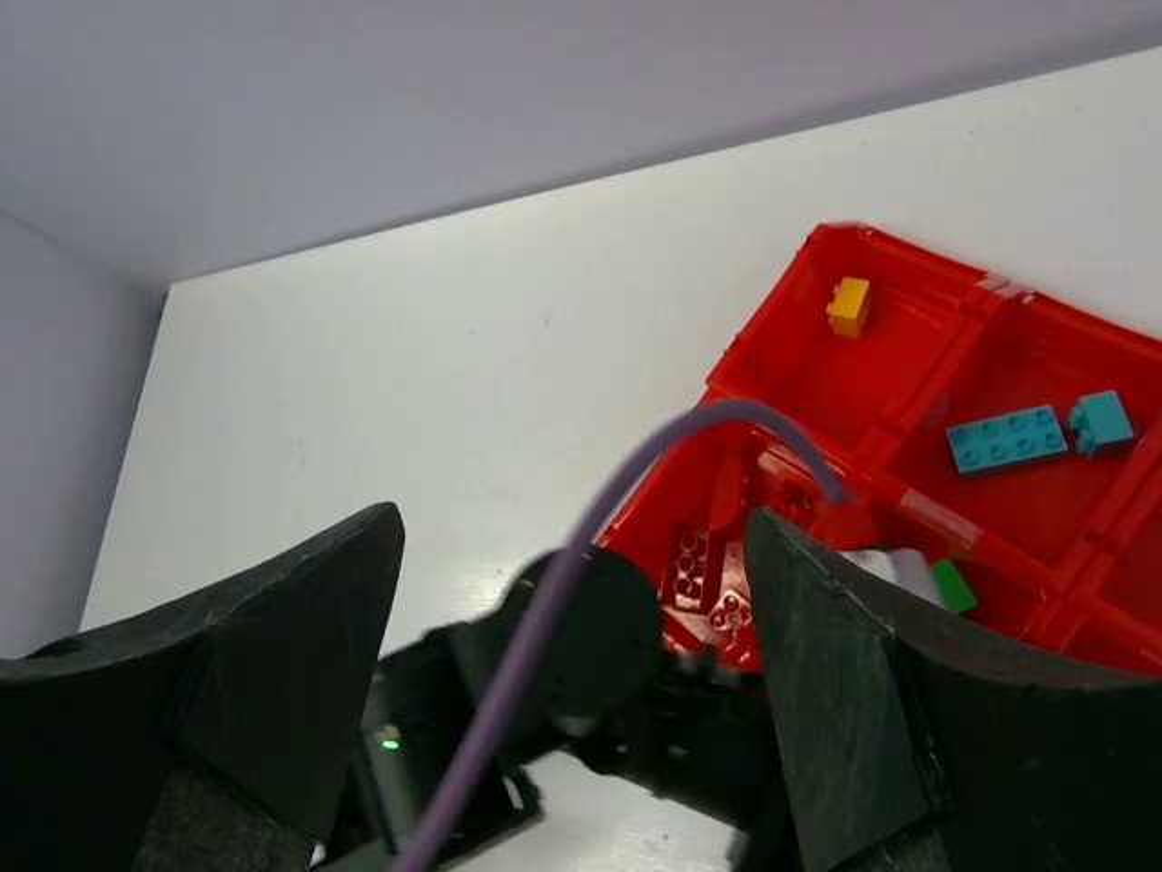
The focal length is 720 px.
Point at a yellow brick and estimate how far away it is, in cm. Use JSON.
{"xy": [848, 302], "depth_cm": 51.1}
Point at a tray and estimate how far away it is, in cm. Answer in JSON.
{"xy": [781, 347], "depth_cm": 51.7}
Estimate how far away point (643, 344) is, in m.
0.607
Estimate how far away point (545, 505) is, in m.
0.599
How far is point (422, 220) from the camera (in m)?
0.770
